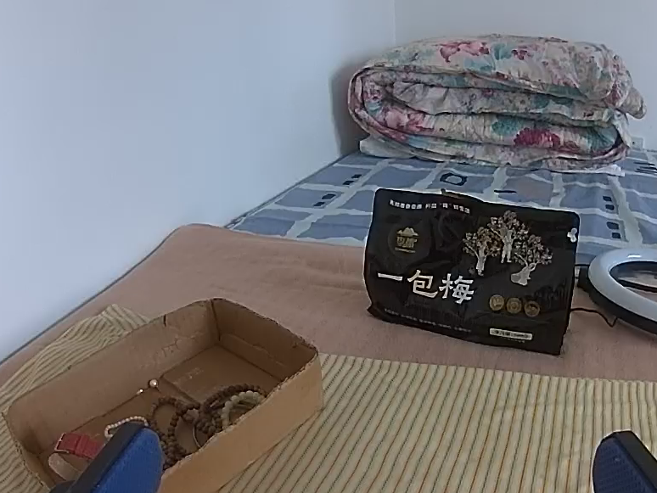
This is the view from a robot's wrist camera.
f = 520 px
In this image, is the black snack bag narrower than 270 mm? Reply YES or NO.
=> YES
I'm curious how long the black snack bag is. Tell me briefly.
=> 234 mm.
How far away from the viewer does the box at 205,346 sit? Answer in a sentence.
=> I'd estimate 545 mm.
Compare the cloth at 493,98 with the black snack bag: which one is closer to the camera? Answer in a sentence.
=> The black snack bag is closer.
